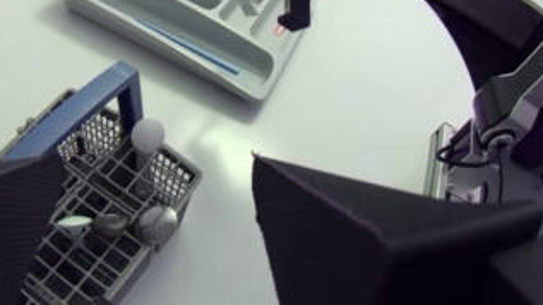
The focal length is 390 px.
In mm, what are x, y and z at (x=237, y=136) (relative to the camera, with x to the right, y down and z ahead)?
(-43, -20, 489)

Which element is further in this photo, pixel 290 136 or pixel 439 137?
pixel 439 137

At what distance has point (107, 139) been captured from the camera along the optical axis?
316mm

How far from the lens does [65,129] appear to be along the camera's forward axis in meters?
0.195

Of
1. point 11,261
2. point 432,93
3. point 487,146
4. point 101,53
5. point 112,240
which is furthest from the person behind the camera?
point 432,93

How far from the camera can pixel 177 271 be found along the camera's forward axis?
38.7 cm

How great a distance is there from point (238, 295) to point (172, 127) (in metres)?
0.217

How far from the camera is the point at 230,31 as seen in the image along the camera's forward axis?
1.706 feet

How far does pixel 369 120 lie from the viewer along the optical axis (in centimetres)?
56.8

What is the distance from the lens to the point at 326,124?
0.541 m

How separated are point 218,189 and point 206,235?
5.8 centimetres

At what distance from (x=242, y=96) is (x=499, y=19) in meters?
2.400

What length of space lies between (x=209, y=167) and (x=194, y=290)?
0.484 feet

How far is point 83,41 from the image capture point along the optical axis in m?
0.487

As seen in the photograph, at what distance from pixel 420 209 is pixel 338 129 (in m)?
0.490

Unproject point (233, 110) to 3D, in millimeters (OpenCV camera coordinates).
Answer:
(-49, -55, 507)

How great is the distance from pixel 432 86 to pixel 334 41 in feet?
0.653

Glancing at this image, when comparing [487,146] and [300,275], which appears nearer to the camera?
[300,275]

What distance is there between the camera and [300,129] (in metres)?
0.523

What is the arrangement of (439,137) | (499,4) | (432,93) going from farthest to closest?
(499,4) > (432,93) > (439,137)

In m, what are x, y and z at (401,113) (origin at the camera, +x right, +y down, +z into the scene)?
(0.209, -0.052, 0.595)

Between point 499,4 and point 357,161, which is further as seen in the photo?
point 499,4

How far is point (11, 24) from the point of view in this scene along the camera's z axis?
0.461 m
